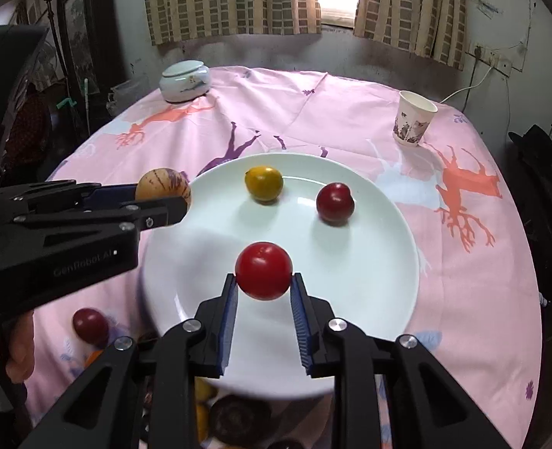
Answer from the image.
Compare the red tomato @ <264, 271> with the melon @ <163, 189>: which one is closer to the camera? The red tomato
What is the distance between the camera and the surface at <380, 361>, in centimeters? ~6.1 centimeters
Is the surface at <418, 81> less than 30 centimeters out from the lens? No
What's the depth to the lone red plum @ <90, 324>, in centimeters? ~15.3 centimeters
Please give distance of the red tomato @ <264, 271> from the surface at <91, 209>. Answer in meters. ~0.120 meters
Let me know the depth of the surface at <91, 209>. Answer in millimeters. ~120 millimeters
